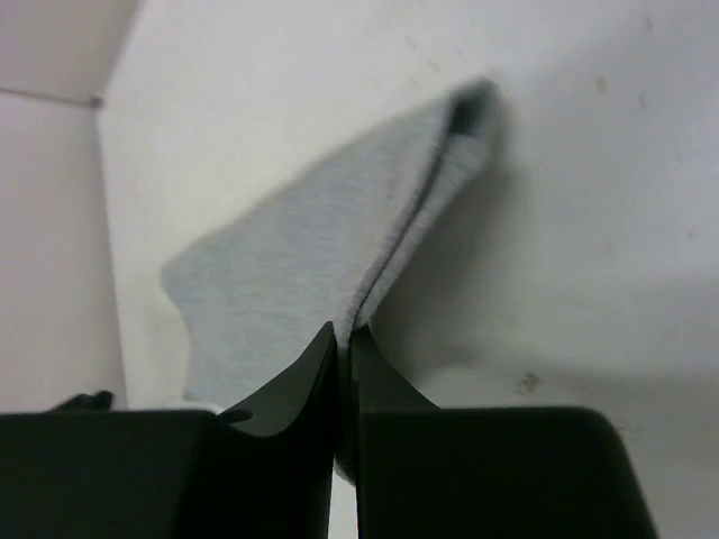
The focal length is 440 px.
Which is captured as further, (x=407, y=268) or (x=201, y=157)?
(x=201, y=157)

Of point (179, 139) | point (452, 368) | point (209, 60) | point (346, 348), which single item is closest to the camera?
point (346, 348)

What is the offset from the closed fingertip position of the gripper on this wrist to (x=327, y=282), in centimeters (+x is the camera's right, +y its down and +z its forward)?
(-1.5, -1.4, 10.8)

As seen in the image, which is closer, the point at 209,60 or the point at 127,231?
the point at 209,60

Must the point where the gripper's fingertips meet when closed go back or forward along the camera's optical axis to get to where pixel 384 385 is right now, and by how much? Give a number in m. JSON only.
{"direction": "back", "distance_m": 0.058}

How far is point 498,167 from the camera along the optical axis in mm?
176

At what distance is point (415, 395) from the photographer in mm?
86

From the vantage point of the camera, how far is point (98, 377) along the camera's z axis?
0.752 meters

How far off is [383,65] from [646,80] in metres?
0.123

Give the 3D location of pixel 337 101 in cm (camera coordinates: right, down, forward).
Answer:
(-1.4, -9.8, 25.1)

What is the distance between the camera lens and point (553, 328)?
16.3 centimetres

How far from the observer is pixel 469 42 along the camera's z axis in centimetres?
18.2

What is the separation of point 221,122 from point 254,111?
0.193 ft

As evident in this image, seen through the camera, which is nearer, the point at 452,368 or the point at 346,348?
the point at 346,348

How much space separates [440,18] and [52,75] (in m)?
0.770

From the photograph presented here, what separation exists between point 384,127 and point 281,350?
0.160 metres

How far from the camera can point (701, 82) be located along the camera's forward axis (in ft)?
0.409

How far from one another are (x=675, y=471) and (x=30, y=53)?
0.865 meters

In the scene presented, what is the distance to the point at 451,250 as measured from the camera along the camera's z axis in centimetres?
19.7

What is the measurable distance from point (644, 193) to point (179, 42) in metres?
0.453

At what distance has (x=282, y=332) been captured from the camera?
29.5 cm

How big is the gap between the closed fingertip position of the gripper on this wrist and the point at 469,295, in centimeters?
6.7

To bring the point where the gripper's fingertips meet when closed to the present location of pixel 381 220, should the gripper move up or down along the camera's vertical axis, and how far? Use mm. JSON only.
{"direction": "up", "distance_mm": 46}

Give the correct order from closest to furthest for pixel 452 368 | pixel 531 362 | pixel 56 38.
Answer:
pixel 531 362 → pixel 452 368 → pixel 56 38

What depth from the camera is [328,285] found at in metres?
0.258

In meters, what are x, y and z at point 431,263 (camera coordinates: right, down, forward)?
(0.033, -0.005, 0.206)

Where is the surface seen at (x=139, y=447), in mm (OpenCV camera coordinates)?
(-16, 13, 32)
